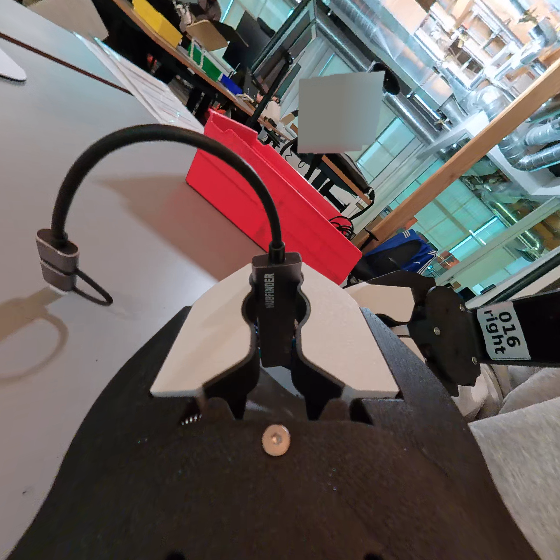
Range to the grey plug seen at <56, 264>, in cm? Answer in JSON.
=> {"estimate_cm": 11.9}
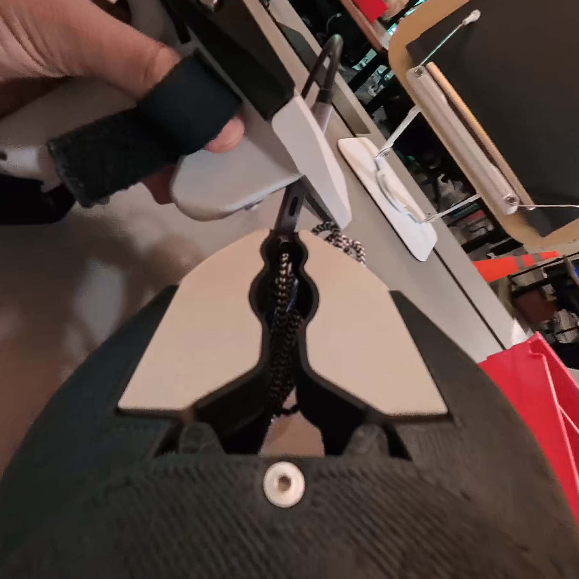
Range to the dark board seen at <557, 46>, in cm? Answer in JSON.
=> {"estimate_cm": 36.1}
